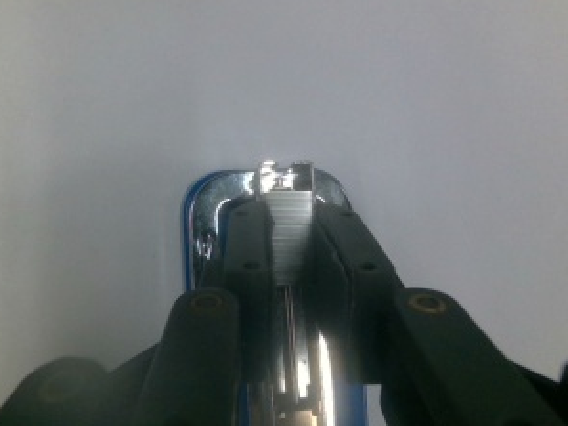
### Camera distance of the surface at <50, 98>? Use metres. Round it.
0.14 metres

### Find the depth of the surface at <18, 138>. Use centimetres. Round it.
14 centimetres

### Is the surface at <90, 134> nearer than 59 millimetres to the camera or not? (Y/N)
N

